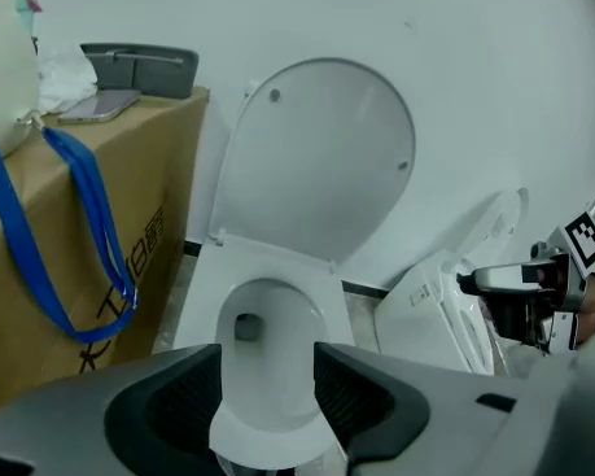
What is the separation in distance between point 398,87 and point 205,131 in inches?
22.12

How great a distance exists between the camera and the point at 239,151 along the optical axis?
0.32m

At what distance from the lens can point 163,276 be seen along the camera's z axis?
491 mm

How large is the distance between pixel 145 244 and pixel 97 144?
24.4 cm

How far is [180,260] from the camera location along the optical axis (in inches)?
28.37

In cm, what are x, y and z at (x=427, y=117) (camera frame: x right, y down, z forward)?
(41.5, -37.8, 52.7)

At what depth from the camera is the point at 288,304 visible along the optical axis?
514mm

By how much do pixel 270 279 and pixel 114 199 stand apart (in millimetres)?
333

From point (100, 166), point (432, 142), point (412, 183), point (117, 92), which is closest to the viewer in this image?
point (100, 166)

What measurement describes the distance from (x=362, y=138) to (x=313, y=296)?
0.35m

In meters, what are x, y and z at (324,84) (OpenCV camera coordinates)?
(0.051, -0.248, 0.280)

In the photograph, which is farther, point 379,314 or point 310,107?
point 379,314

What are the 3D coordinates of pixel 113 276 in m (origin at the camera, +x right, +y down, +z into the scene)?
(-0.194, 0.040, 0.153)

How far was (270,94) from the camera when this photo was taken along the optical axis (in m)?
0.27

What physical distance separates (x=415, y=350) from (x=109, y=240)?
3.658 ft

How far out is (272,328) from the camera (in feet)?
1.74

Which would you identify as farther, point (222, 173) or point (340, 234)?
point (340, 234)

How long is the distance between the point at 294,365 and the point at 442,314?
2.309 feet

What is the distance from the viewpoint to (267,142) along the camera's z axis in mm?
321

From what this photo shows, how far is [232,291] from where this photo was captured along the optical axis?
0.36 meters

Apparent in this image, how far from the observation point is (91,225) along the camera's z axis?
0.377 feet

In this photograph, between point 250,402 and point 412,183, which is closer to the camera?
point 250,402

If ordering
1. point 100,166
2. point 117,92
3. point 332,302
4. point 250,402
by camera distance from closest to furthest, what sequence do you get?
point 100,166 < point 117,92 < point 250,402 < point 332,302
